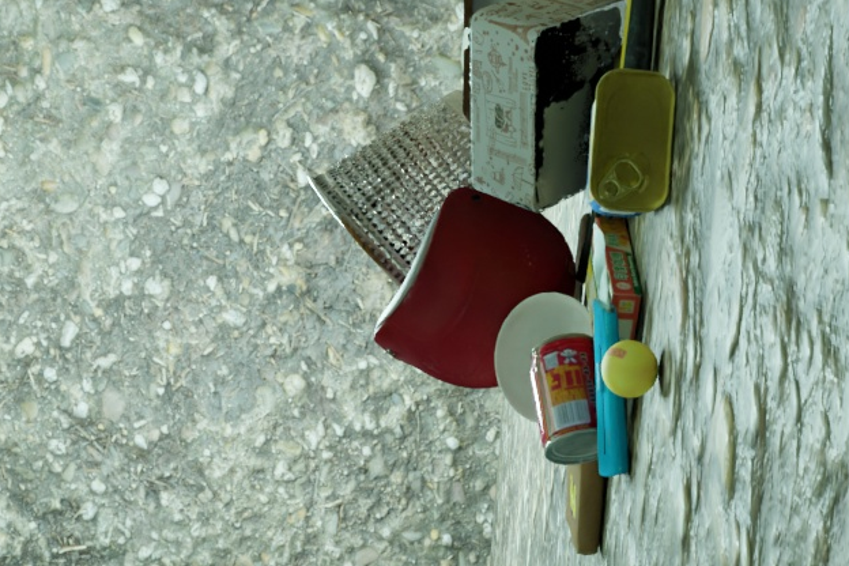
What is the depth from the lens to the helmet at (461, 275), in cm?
125.3
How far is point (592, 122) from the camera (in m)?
1.048
